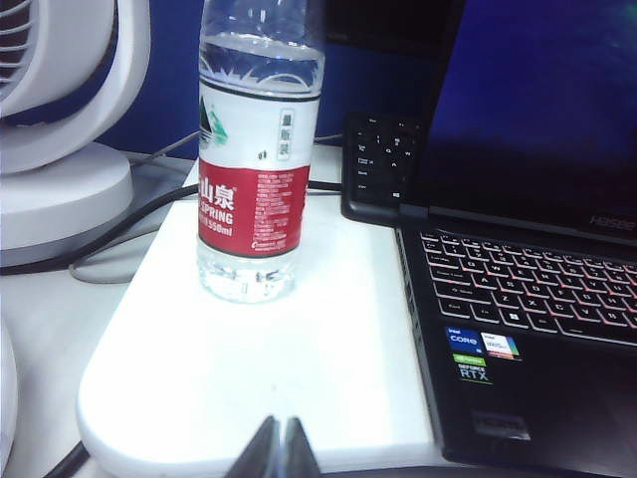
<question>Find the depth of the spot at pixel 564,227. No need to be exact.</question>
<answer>36 cm</answer>
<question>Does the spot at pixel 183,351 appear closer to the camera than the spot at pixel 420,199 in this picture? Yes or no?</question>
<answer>Yes</answer>
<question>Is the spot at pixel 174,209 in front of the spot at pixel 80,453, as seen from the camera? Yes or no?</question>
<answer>No</answer>
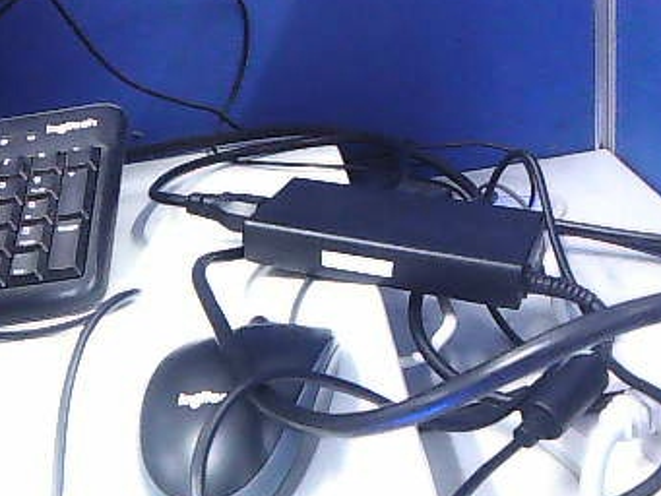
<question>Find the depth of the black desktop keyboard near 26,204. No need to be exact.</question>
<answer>46 cm</answer>
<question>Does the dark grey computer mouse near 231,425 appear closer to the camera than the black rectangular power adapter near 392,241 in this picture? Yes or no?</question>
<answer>Yes</answer>
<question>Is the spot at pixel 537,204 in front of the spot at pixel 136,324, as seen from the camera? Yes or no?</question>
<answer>No</answer>
